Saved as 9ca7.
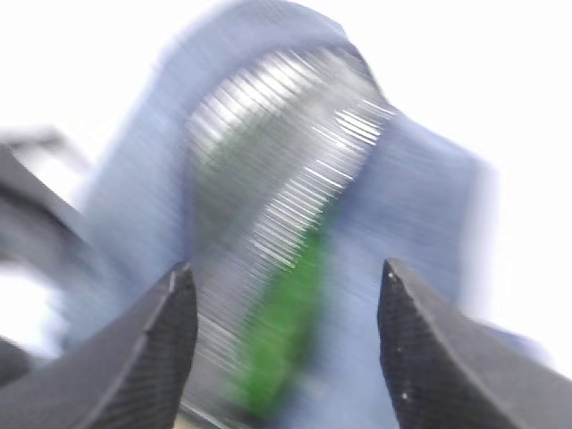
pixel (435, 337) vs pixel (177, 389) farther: pixel (177, 389)
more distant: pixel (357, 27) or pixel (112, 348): pixel (357, 27)
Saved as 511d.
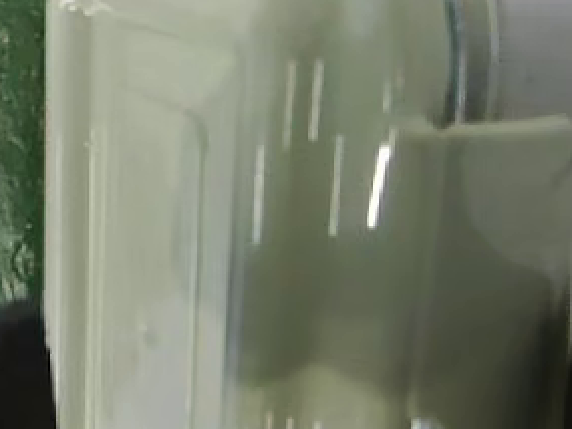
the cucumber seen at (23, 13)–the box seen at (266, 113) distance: 18.7 centimeters
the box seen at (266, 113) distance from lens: 10.6 centimeters
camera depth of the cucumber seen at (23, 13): 27.3 centimeters
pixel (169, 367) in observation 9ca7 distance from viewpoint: 9.7 centimeters
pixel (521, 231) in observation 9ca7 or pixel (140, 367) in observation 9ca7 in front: pixel (140, 367) in observation 9ca7
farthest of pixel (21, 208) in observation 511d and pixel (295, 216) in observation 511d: pixel (21, 208) in observation 511d
